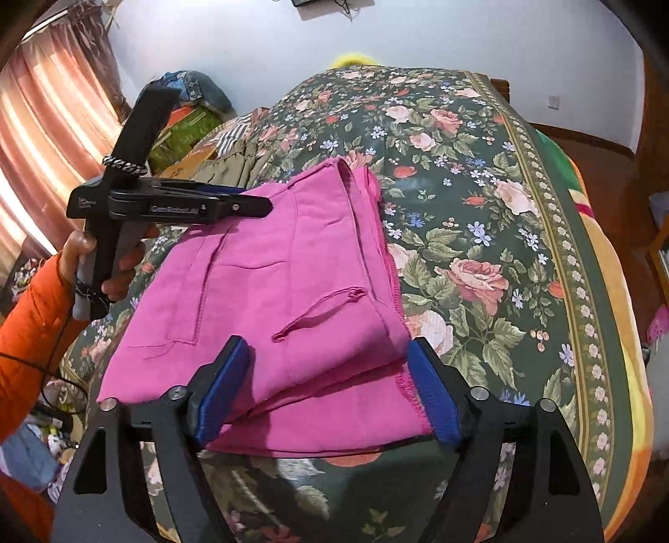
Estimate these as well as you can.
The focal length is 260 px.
From the viewpoint of this photo, the surface at (175, 269) is 15.8 centimetres away.
From the viewpoint of this photo, the surface at (161, 189) is 15.9 centimetres away.
From the viewpoint of this photo, the surface at (246, 480) is 8.5 centimetres away.
